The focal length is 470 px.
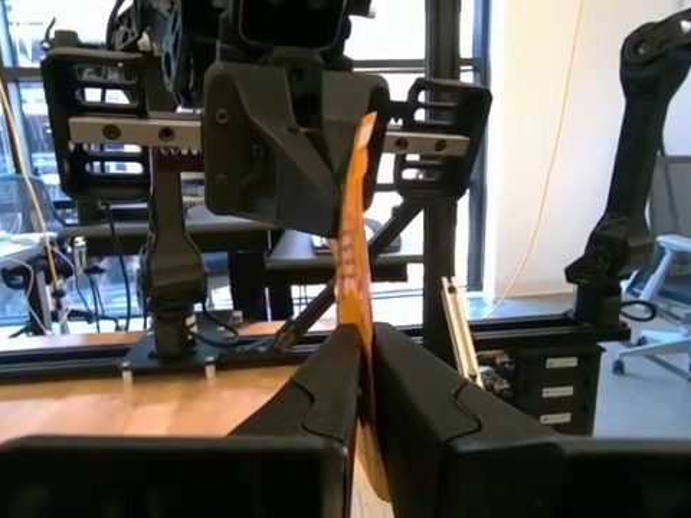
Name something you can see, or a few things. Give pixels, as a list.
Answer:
- orange tea sachet (357, 243)

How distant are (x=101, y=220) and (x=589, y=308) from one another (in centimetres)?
92.8

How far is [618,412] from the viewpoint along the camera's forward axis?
187.8 centimetres

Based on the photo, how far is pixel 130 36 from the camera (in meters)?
0.451

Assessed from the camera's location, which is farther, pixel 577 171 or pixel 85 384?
pixel 577 171

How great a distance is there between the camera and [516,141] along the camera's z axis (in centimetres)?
286.7

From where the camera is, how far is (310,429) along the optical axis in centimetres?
5.9

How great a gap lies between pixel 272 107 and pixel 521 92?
2992mm

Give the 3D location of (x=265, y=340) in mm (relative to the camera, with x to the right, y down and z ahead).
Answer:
(-112, 113, 643)

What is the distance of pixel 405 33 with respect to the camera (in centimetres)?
282.7

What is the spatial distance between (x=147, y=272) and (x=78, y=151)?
0.411 metres

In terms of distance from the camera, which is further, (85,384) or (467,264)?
(467,264)

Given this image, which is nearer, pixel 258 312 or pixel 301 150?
pixel 301 150

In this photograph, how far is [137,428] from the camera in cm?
48.7

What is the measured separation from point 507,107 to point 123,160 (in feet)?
9.728

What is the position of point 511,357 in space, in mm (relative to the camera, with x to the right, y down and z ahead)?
(230, 137, 655)

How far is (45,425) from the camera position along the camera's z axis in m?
0.492

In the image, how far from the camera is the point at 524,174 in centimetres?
290.6
